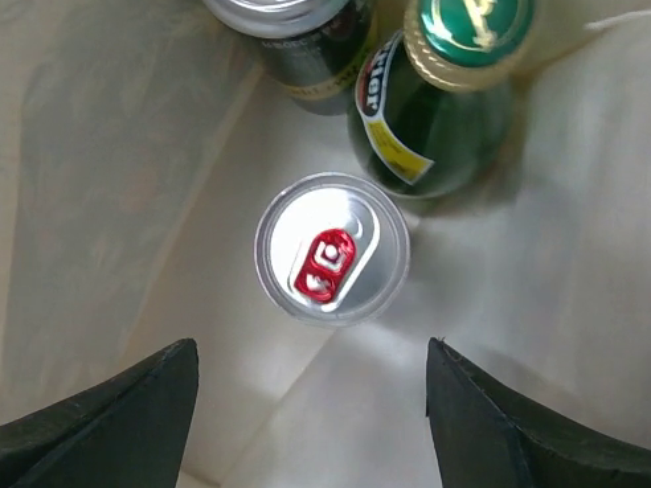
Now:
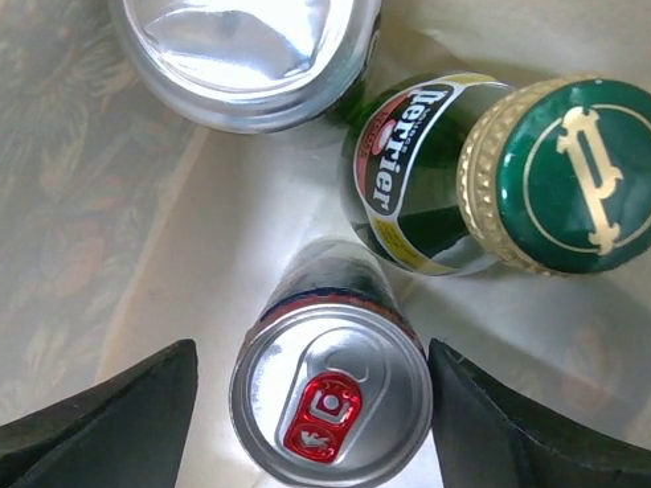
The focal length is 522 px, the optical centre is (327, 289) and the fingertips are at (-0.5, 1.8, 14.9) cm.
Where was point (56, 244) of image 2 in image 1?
[123, 158]
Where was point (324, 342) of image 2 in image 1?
[327, 206]
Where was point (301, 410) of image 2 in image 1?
[307, 258]
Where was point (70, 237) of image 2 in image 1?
[134, 157]
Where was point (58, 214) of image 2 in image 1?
[128, 131]
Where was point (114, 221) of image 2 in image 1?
[167, 159]
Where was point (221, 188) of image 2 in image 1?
[252, 155]
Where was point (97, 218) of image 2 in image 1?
[154, 150]
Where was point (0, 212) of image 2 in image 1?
[92, 107]
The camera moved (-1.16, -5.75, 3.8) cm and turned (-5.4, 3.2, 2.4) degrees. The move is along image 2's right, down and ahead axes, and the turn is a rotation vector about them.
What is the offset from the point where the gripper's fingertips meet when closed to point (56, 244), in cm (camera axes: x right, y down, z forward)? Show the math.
In image 1: (123, 158)
Lens distortion: small
Without the rotation = (123, 158) rotated by (5.4, -3.2, -2.4) degrees = (75, 110)
Shift in y = 110 - 244 = -134 px
Pixels from centre = 110 - 289 = -179 px
Depth = (focal length · move down - pixels from centre · move ahead) / shift = (522 · (-5.75) - (-179) · 3.8) / (-134) = (-3001.5 - (-680.2)) / (-134) = -2321.3 / (-134) = 17.3 cm
Right of the camera = (x - centre x) · depth / focal length = (56 - 327) · 17.3 / 522 = -9.0 cm
Down from the camera = (y - centre y) · depth / focal length = (244 - 289) · 17.3 / 522 = -1.5 cm
From the fingertips = (right, down, depth) - fingertips = (-9.0, -1.5, 17.3) - (-0.5, 1.8, 14.9) = (-8.5, -3.3, 2.4) cm
Would the fingertips close on that exact spot? no
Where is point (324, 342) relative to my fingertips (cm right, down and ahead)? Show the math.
In image 1: (327, 206)
Lens distortion: small
Without the rotation = (327, 206) rotated by (5.4, -3.2, -2.4) degrees = (293, 155)
Shift in y = 155 - 342 = -187 px
Pixels from centre = 155 - 289 = -134 px
Depth = (focal length · move down - pixels from centre · move ahead) / shift = (522 · (-5.75) - (-134) · 3.8) / (-187) = (-3001.5 - (-509.2)) / (-187) = -2492.3 / (-187) = 13.3 cm
Right of the camera = (x - centre x) · depth / focal length = (324 - 327) · 13.3 / 522 = -0.1 cm
Down from the camera = (y - centre y) · depth / focal length = (342 - 289) · 13.3 / 522 = 1.4 cm
From the fingertips = (right, down, depth) - fingertips = (-0.1, 1.4, 13.3) - (-0.5, 1.8, 14.9) = (0.4, -0.4, -1.6) cm
Would the fingertips close on that exact spot? maybe
